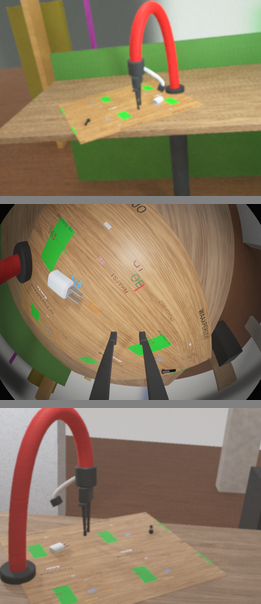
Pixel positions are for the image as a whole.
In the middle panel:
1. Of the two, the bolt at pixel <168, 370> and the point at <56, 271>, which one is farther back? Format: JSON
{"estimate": "bolt at pixel <168, 370>"}
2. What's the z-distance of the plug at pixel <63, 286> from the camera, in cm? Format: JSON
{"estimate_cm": 9.0}
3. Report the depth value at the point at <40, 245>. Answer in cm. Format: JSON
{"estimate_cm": 7.9}
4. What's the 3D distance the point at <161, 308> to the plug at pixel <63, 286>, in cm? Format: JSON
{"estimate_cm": 12.2}
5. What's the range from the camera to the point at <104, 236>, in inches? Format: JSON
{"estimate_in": 3.0}
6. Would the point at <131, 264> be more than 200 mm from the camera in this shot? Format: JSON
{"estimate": false}
